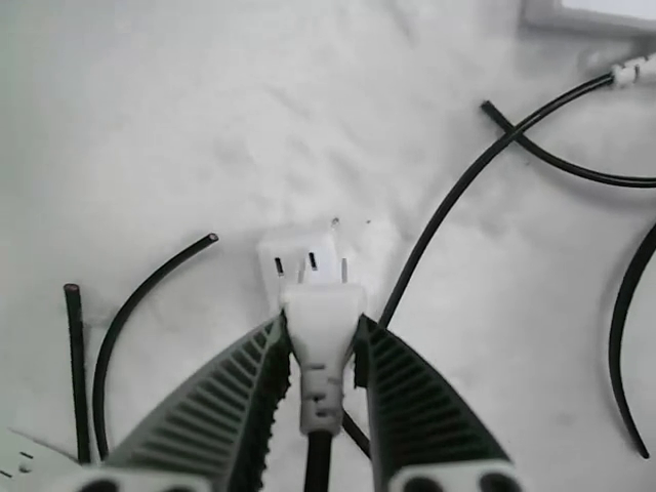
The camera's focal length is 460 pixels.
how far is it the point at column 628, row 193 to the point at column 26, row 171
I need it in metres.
0.239 metres
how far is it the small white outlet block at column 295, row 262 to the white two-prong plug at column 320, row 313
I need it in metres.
0.066 metres
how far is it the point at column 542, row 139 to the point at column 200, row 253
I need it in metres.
0.144 metres
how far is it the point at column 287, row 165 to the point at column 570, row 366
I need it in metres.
0.151 metres
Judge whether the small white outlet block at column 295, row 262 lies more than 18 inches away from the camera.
nope
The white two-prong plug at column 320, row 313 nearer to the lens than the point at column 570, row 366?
yep
